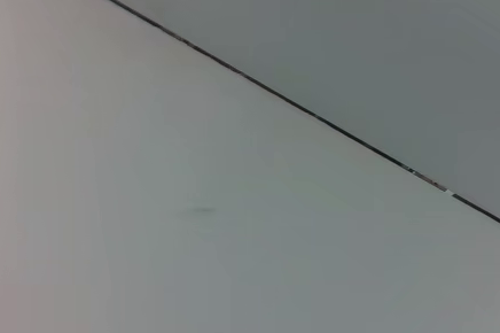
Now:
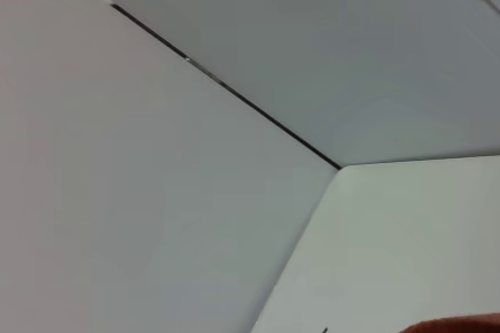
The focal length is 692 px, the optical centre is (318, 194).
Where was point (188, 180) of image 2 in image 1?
[422, 284]
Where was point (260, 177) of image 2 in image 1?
[493, 278]
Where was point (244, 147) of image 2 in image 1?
[474, 249]
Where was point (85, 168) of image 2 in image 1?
[329, 276]
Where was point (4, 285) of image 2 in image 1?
out of view
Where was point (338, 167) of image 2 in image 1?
out of view
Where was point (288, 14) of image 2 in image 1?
[495, 112]
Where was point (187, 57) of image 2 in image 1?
[413, 171]
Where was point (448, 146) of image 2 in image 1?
out of view
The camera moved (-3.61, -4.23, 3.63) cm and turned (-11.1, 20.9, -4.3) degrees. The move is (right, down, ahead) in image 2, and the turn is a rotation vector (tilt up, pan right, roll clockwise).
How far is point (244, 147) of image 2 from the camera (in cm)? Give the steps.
In image 1: (474, 249)
Lens distortion: small
Without the rotation = (474, 249) rotated by (11.1, -20.9, 4.3) degrees = (218, 115)
Disparity in y = 115 − 147 = -32 px
Pixels from centre = 115 − 194 = -79 px
Depth = (focal length × move down − pixels from centre × move ahead) ÷ disparity = (692 × (-4.23) − (-79) × 3.63) ÷ (-32) = (-2927.16 − (-286.77)) ÷ (-32) = -2640.39 ÷ (-32) = 82.5 cm
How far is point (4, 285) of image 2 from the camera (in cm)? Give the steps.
In image 1: out of view, so can't triangulate
Estimated depth ≈ 69.8 cm
